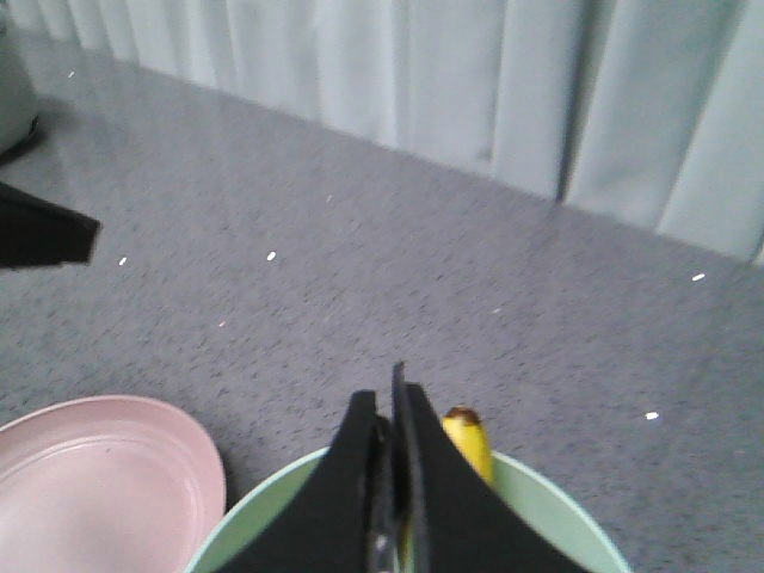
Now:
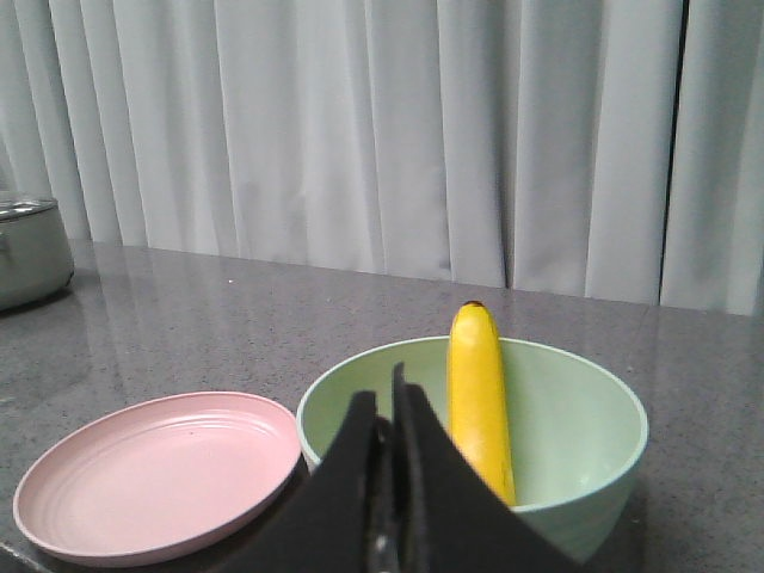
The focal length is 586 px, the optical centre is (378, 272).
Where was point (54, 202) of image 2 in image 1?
[0, 26]
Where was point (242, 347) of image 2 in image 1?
[207, 281]
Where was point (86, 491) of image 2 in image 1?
out of view
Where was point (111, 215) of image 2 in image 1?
[95, 18]
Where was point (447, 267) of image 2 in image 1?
[487, 159]
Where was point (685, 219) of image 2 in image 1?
out of view
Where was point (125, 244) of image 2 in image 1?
[116, 56]
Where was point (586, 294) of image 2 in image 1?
[661, 228]
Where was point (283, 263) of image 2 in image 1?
[289, 115]
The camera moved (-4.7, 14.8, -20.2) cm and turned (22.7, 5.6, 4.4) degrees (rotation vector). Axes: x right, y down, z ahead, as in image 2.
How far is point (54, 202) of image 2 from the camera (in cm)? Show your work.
Same point in image 1: (0, 26)
Lens distortion: small
Without the rotation = (0, 26) rotated by (-22.7, -5.6, -4.4) degrees = (-64, 294)
Parallax in x = -64 - 54 = -118 px
Pixels from centre = -64 - 378 = -442 px
Depth = (focal length * move right - pixels from centre * move ahead) / parallax = (586 * (-4.7) - (-442) * (-20.2)) / (-118) = (-2754.2 - 8928.4) / (-118) = -11682.6 / (-118) = 99.0 cm
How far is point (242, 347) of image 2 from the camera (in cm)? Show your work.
Same point in image 1: (207, 281)
Lens distortion: small
Without the rotation = (207, 281) rotated by (-22.7, -5.6, -4.4) degrees = (133, 551)
Parallax in y = 551 - 347 = 204 px
Pixels from centre = 551 - 272 = 279 px
Depth = (focal length * move down - pixels from centre * move ahead) / parallax = (586 * 14.8 - 279 * (-20.2)) / 204 = (8672.8 - (-5635.8)) / 204 = 14308.6 / 204 = 70.1 cm
